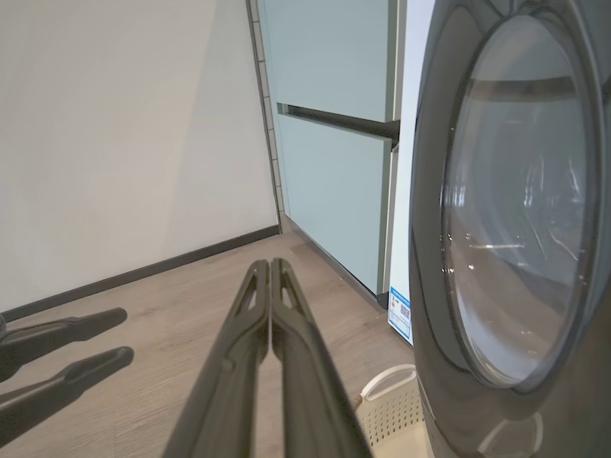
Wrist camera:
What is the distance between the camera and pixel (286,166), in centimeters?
Somewhere near 112.9cm.

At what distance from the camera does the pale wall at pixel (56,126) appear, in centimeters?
78.9cm.

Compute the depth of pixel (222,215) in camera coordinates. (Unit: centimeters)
Looks like 111.5cm.

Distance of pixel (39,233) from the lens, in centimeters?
That's 87.1cm.

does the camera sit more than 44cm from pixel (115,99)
yes

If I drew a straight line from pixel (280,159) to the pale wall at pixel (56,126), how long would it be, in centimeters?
Estimated: 69.1cm.

